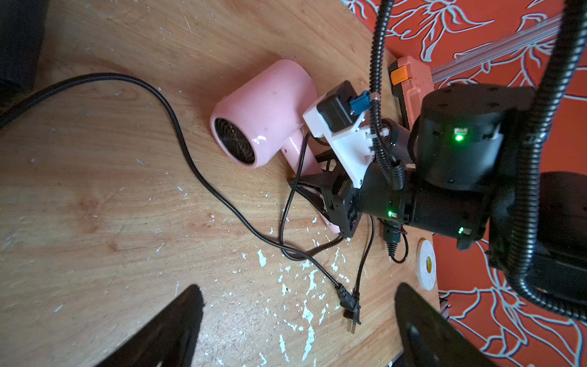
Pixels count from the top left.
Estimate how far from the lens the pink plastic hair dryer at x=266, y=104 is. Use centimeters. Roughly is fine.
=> 20
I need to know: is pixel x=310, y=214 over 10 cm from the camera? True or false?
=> true
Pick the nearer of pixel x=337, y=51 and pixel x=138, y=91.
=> pixel x=138, y=91
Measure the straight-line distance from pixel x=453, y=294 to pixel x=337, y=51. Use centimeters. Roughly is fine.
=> 78
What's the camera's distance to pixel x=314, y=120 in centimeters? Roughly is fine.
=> 20
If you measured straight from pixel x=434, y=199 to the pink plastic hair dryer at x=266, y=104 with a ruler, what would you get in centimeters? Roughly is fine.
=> 17
